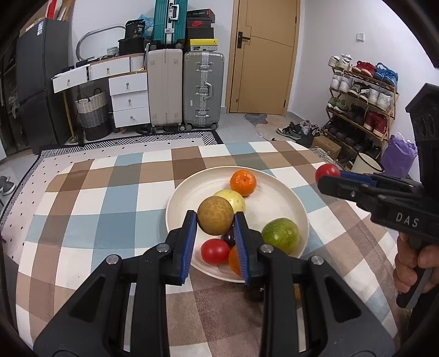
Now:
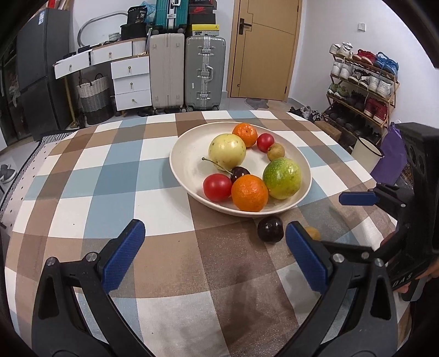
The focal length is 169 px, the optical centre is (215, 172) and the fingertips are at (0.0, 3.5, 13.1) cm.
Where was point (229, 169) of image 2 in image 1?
[226, 229]
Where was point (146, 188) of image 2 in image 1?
[144, 245]
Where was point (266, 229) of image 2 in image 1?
[259, 292]
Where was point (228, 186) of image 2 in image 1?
[226, 252]
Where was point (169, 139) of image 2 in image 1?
[165, 185]
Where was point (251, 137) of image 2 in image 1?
[249, 186]
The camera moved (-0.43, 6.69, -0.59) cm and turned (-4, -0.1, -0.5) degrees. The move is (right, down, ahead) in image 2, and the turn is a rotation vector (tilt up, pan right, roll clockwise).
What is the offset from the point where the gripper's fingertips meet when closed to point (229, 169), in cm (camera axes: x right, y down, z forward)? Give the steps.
In image 1: (226, 229)
Lens distortion: small
Without the rotation = (226, 229) rotated by (4, 0.1, 0.5) degrees = (226, 216)
Parallax in y = 216 − 169 = 47 px
Pixels from centre = 216 − 172 = 44 px
Depth = (focal length × move down − pixels from centre × move ahead) ÷ parallax = (169 × 6.69 − 44 × (-0.59)) ÷ 47 = (1130.61 − (-25.96)) ÷ 47 = 1156.57 ÷ 47 = 24.6 cm
Right of the camera = (x − centre x) × depth ÷ focal length = (229 − 215) × 24.6 ÷ 169 = 2.0 cm
Down from the camera = (y − centre y) × depth ÷ focal length = (169 − 172) × 24.6 ÷ 169 = -0.4 cm
Offset = (right, down, depth) − fingertips = (2.0, -0.4, 24.6) − (0.0, 3.5, 13.1) = (2.0, -3.9, 11.5) cm
Between the fingers? no
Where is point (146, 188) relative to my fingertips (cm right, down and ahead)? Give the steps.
In image 1: (144, 245)
Lens distortion: too large to triangulate
Depth by eye ≈ 22.9 cm
Right of the camera ≈ -9.9 cm
Down from the camera ≈ 2.3 cm
Offset = (right, down, depth) − fingertips = (-9.9, 2.3, 22.9) − (0.0, 3.5, 13.1) = (-9.9, -1.2, 9.8) cm
Between the fingers? no
